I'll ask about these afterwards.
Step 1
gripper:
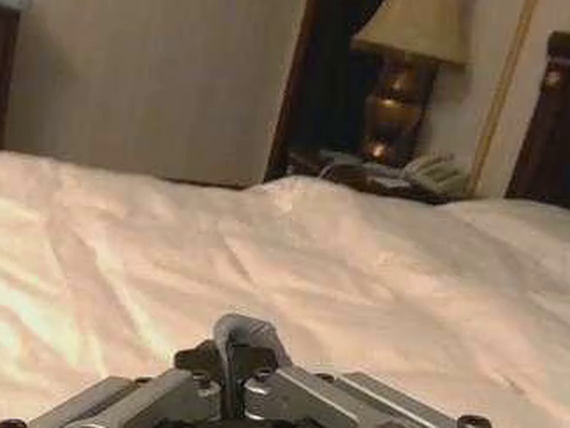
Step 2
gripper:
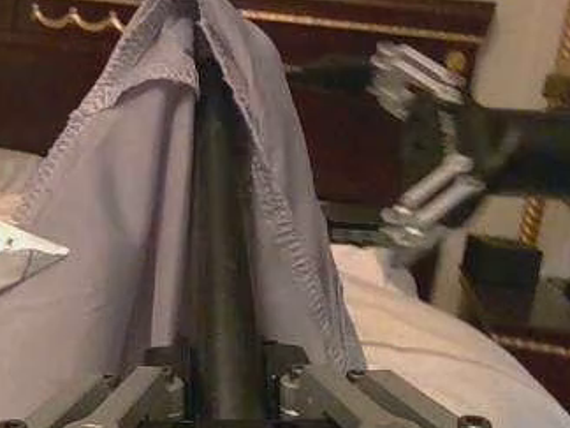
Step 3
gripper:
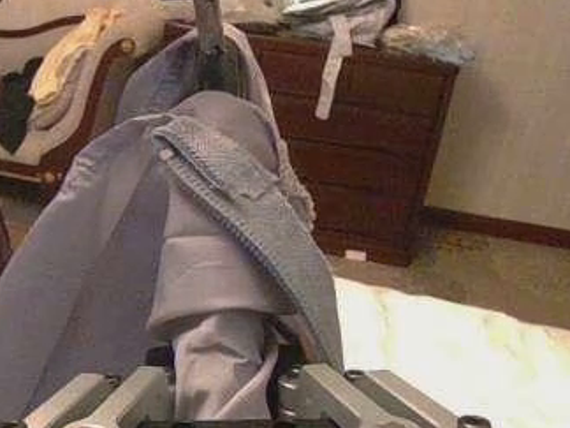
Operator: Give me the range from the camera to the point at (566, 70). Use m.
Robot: Its depth is about 3.30 m.
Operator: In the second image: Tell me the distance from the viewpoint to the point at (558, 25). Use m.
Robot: 1.72 m from the camera.
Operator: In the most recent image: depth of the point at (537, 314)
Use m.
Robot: It's roughly 2.95 m from the lens.
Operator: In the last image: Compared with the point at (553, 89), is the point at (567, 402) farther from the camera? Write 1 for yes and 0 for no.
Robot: 0
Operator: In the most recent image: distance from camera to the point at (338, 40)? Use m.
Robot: About 2.76 m.
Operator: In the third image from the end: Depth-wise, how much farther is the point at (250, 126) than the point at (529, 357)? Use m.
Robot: I'd say 2.92 m.
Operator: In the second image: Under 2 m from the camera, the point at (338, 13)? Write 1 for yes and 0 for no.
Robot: 1
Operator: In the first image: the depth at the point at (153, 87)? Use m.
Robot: 3.67 m, roughly.
